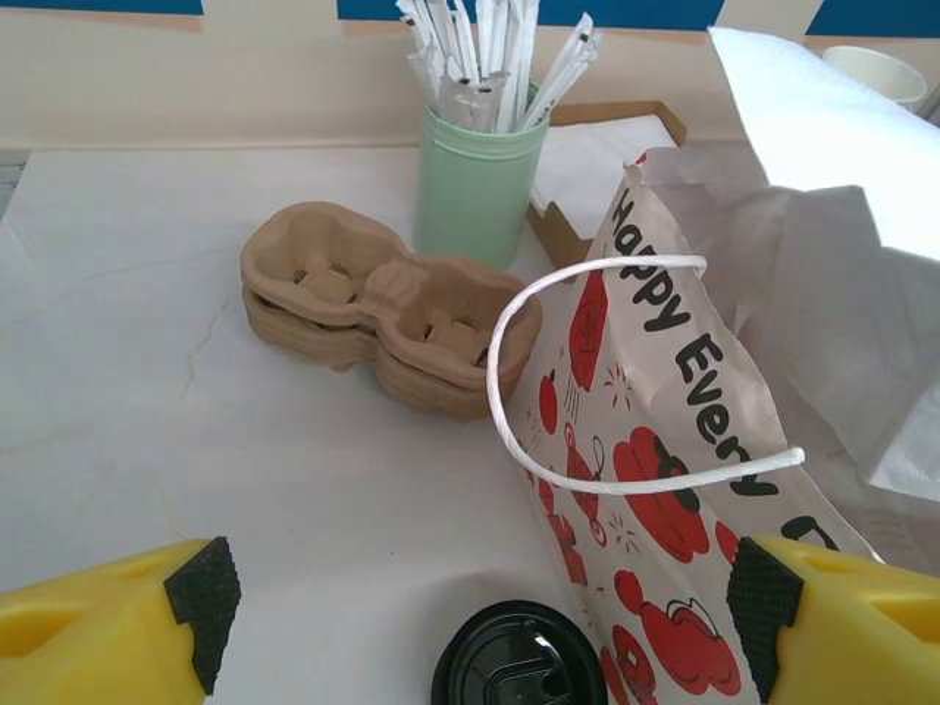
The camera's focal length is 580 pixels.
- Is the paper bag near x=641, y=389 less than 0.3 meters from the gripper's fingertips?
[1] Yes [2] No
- 1
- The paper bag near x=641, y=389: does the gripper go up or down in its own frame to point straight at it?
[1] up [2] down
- 2
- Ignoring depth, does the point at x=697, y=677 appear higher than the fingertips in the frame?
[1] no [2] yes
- 1
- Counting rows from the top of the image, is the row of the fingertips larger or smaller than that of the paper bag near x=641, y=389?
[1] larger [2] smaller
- 1
